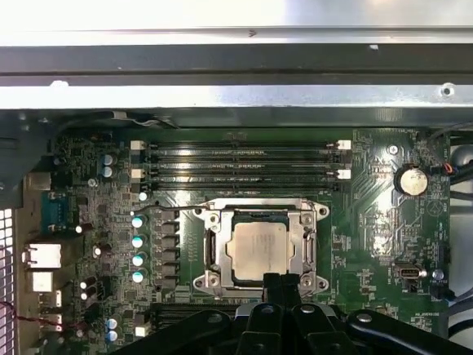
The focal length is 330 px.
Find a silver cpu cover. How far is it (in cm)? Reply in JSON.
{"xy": [256, 237], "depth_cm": 23.8}
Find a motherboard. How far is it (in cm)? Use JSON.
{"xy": [169, 222], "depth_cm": 24.5}
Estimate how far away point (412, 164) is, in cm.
23.9
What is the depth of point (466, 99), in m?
0.10
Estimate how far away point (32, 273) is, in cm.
22.1
